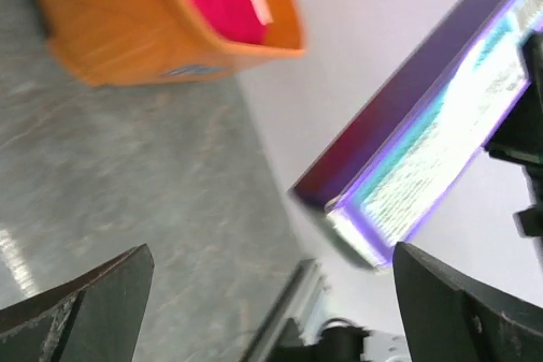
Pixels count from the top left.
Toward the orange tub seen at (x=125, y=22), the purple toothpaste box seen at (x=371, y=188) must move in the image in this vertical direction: up.
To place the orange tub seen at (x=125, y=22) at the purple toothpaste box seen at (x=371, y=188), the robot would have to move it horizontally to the right in the image.
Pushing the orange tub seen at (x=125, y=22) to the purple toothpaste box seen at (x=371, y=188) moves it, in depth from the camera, closer
